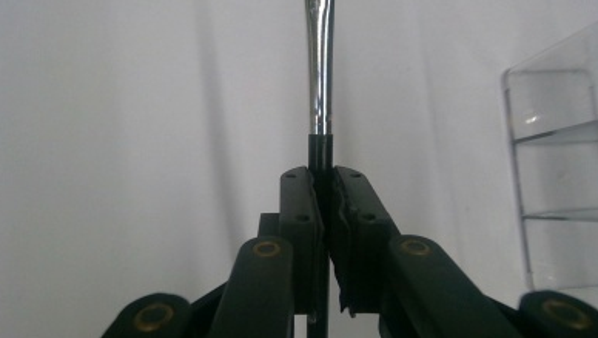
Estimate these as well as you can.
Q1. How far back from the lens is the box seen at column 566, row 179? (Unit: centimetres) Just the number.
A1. 19.3

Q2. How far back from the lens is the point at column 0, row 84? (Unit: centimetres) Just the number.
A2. 15.5

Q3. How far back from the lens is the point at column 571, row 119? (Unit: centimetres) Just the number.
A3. 19.8

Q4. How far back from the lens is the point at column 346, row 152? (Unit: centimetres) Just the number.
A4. 17.8

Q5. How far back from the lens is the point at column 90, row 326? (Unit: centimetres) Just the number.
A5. 15.2

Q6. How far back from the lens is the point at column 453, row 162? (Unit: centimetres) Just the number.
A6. 18.7

